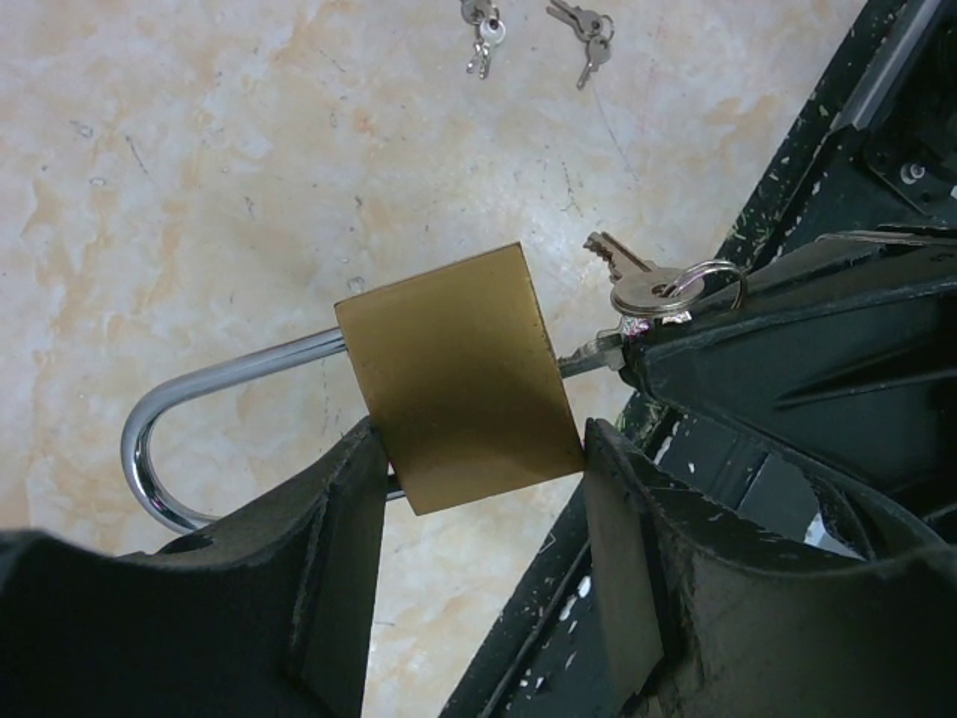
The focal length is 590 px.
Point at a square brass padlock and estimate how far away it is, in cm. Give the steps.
Location: (450, 347)
Opposite edges: (426, 274), (494, 494)
Apparent span = √((494 − 426)² + (494 − 274)²) = 230 px
Actual span ≈ 5.5 cm
Distance from the camera = focal length × actual span ÷ apparent span = 590 × 5.5 ÷ 230 = 14.1 cm
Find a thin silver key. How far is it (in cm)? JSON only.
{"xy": [600, 48], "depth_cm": 32.8}
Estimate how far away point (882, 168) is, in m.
0.365
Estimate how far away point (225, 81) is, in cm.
28.6
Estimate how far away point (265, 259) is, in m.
0.293
